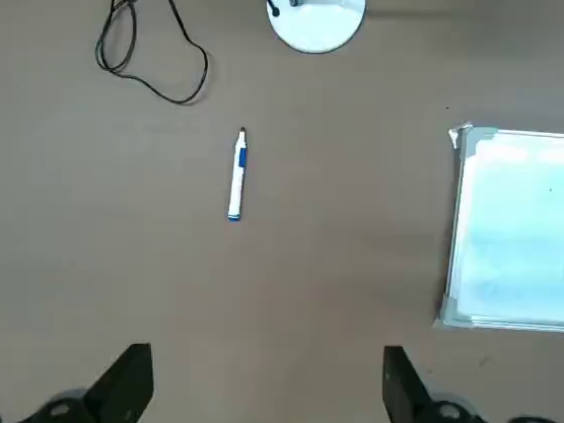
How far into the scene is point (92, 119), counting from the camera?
about 586 millimeters
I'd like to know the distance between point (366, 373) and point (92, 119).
about 565 millimeters
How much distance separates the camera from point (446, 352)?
about 595 millimeters
